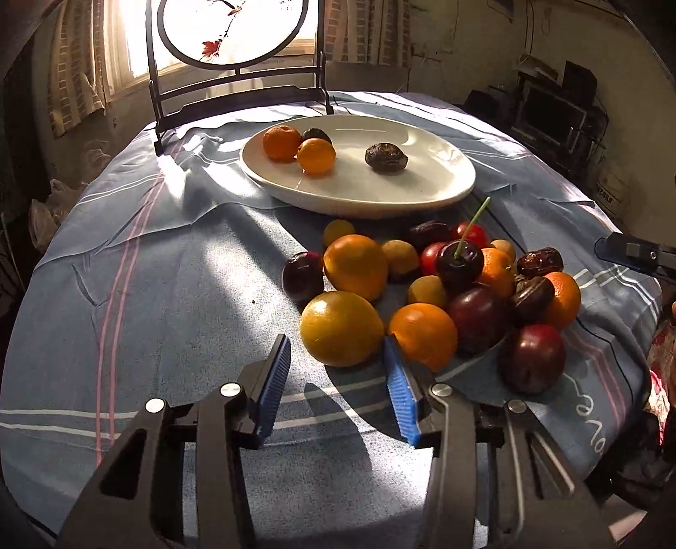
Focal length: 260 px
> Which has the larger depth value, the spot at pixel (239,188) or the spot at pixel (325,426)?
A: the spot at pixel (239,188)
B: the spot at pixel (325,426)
A
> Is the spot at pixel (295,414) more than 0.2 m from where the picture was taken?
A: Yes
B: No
B
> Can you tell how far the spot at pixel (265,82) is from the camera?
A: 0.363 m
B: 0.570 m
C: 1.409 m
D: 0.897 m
D
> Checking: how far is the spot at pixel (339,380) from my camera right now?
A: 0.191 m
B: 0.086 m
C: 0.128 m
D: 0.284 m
C
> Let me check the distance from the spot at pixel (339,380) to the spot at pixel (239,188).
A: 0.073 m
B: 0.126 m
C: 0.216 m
C
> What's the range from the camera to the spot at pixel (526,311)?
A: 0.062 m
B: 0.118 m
B
